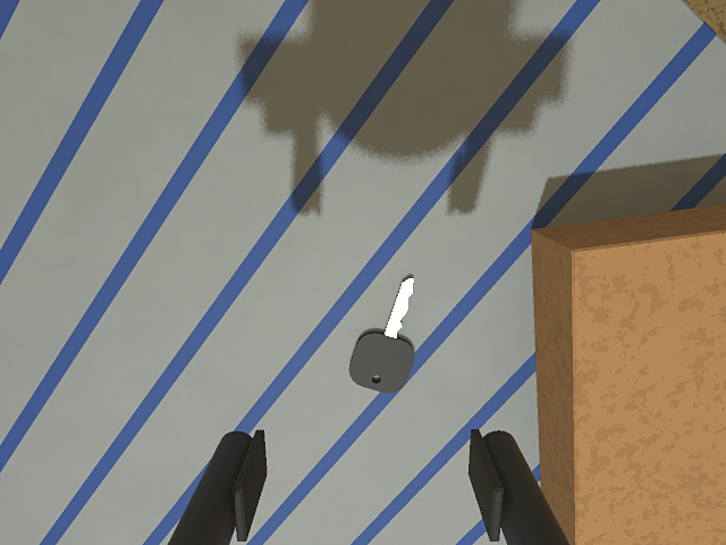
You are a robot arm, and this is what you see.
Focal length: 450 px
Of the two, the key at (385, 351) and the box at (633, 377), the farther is the key.
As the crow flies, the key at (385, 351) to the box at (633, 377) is 4 inches.
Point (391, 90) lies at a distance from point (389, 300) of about 3 inches.
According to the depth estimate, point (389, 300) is 8 inches from the camera.
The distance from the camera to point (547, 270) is 7 inches.
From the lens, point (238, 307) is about 8 inches away.
